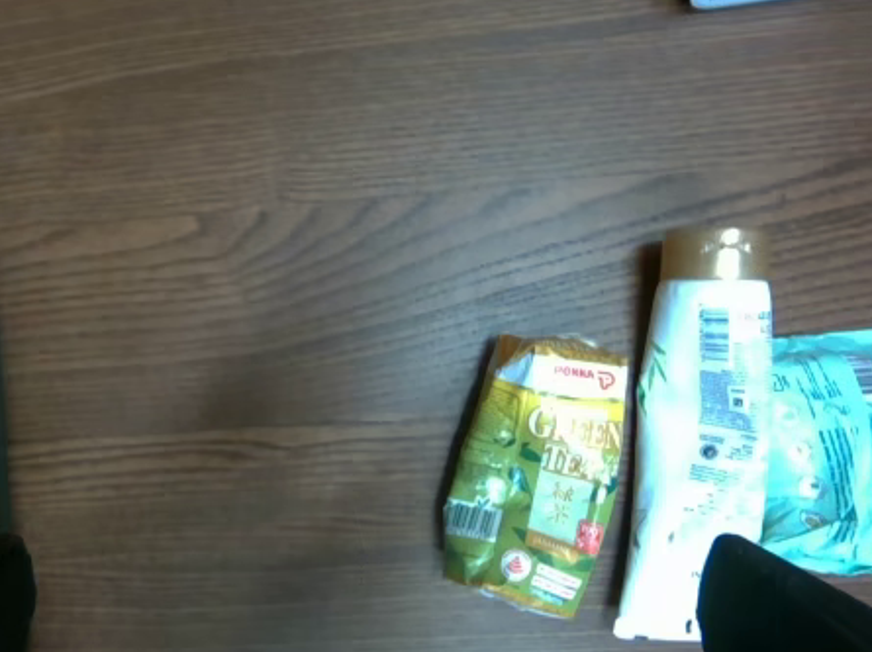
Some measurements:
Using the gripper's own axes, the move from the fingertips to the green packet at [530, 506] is 8.6 cm to the right, 13.5 cm down and 17.4 cm forward.
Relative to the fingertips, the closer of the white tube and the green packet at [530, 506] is the green packet.
